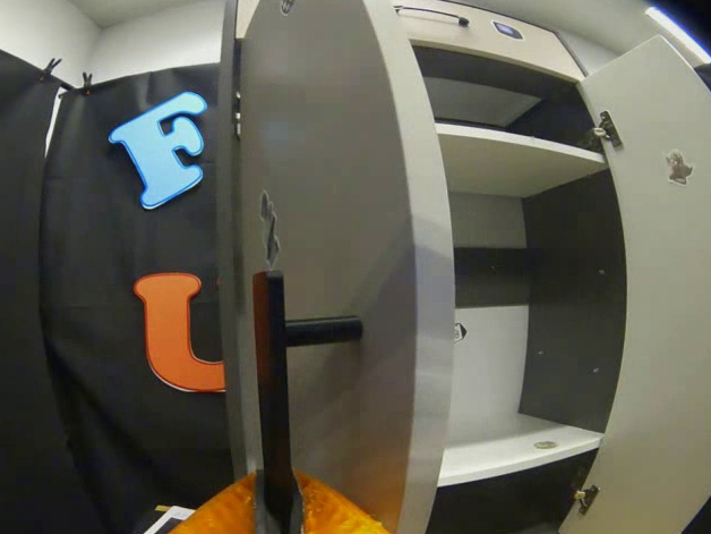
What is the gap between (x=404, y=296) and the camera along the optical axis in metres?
0.115

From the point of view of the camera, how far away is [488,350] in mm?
580

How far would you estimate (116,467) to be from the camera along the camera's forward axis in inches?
23.26

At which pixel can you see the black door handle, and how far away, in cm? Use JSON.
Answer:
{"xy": [274, 380], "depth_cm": 11.3}

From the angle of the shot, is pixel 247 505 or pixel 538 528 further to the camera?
pixel 538 528

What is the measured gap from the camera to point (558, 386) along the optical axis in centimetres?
48.2

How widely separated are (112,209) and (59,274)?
8.43 inches

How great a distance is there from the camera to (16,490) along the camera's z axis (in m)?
0.361

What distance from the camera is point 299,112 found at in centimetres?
18.2

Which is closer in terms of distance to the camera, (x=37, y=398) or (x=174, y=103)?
(x=37, y=398)

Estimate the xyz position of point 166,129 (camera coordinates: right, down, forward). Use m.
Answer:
(-0.425, -0.394, 0.732)

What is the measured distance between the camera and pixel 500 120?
0.576m

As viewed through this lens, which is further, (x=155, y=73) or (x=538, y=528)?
(x=155, y=73)

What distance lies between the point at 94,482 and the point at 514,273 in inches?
42.71

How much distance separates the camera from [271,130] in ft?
0.717

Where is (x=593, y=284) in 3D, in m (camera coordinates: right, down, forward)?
(0.337, 0.011, 0.430)

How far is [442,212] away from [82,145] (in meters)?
0.945

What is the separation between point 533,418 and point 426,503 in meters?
0.522
